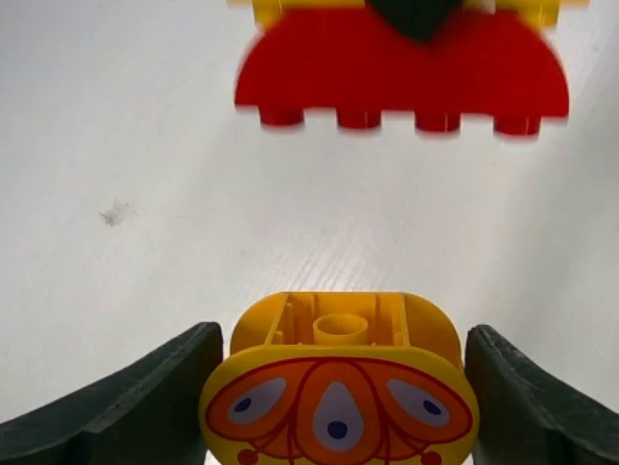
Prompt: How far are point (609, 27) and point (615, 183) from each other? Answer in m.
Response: 0.082 metres

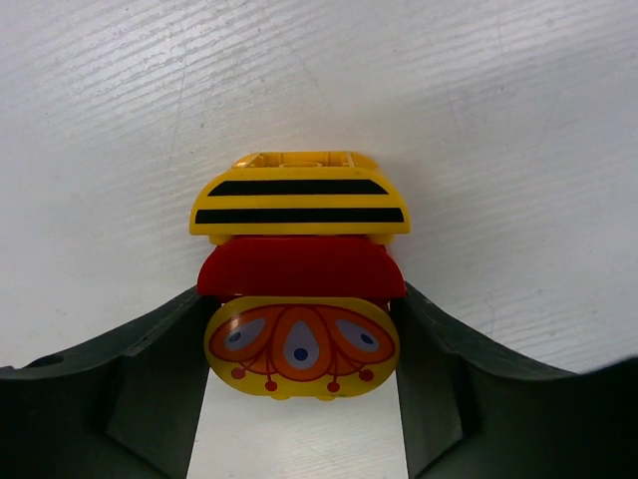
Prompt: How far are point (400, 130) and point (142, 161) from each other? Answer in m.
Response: 0.091 metres

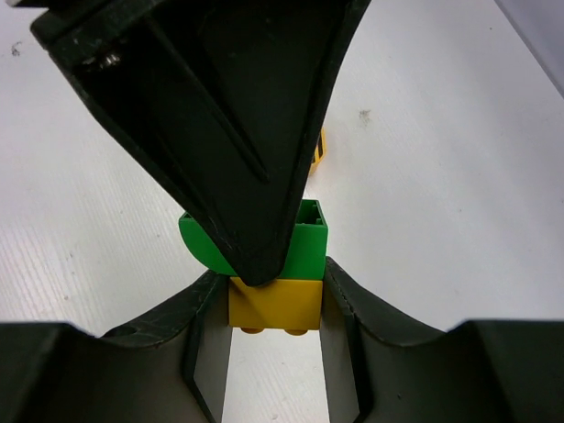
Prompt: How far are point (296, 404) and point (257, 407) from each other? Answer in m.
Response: 0.033 metres

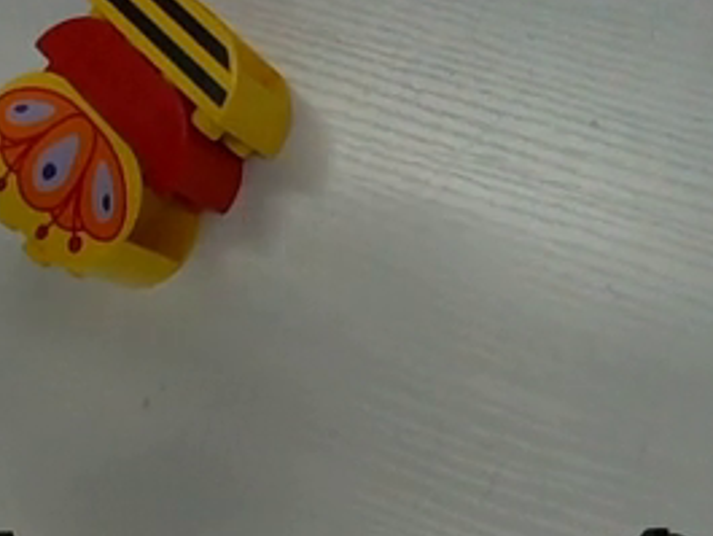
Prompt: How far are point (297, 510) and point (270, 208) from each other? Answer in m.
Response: 0.083 metres

